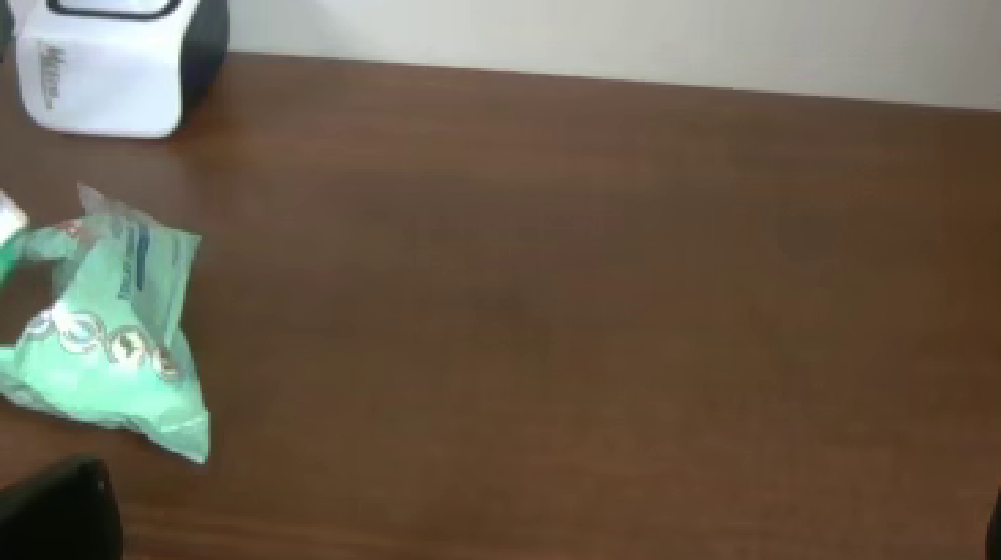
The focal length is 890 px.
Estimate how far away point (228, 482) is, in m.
0.302
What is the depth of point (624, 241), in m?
0.450
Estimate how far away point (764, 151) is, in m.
0.548
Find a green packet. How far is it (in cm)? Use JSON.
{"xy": [94, 370], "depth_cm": 29.7}
